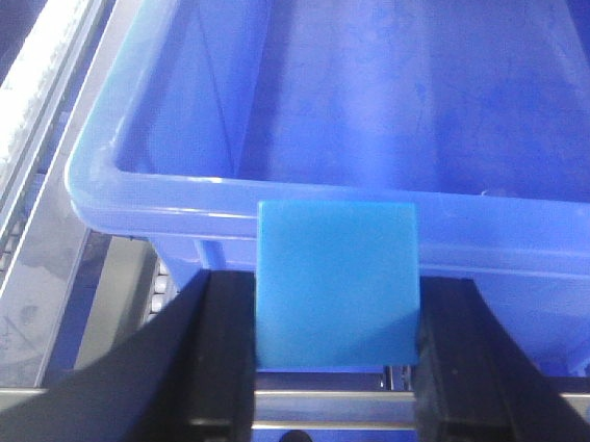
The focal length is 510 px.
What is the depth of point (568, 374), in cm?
31.2
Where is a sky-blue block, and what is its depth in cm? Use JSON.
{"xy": [337, 282], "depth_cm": 10.4}
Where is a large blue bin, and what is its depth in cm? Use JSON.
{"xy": [437, 225], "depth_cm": 17.6}
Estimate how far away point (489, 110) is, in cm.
44.5
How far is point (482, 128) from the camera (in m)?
0.432
